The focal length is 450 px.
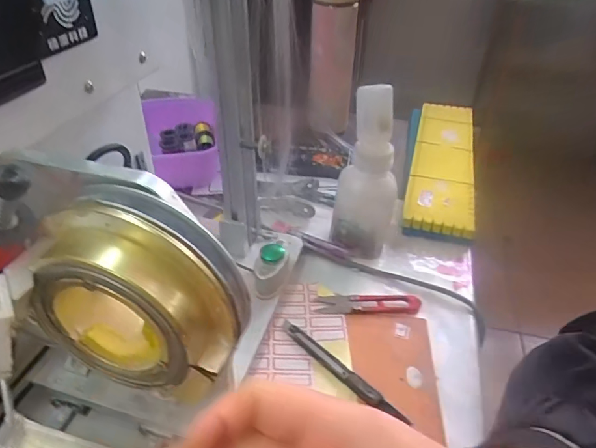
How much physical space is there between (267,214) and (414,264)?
0.18 metres

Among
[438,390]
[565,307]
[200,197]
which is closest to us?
[438,390]

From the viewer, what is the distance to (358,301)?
1.416ft

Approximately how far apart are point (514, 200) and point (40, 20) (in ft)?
6.32

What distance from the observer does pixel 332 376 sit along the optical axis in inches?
14.49

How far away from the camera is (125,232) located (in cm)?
20.7

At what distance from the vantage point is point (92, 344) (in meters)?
0.24

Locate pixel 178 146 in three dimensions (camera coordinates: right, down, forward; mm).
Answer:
(-162, -105, 607)

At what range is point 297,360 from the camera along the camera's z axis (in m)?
0.38

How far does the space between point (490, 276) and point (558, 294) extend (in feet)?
0.94

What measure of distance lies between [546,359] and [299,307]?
0.22m

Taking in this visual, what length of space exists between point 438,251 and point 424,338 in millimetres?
137

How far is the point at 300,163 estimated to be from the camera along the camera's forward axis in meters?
0.62

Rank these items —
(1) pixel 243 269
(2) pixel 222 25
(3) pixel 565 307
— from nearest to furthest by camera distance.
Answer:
1. (2) pixel 222 25
2. (1) pixel 243 269
3. (3) pixel 565 307

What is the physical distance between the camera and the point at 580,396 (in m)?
0.23

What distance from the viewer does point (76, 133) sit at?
34.8 centimetres

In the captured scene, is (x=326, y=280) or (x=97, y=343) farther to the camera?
(x=326, y=280)

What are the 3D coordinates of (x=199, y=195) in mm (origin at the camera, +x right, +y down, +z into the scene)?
(-126, -36, 574)

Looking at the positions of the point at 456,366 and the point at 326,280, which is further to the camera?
the point at 326,280

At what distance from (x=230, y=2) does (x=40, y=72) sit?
138mm

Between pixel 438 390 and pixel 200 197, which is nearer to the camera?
pixel 438 390

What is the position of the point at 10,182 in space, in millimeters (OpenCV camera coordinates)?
(-121, -17, 188)

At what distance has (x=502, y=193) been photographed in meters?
1.87
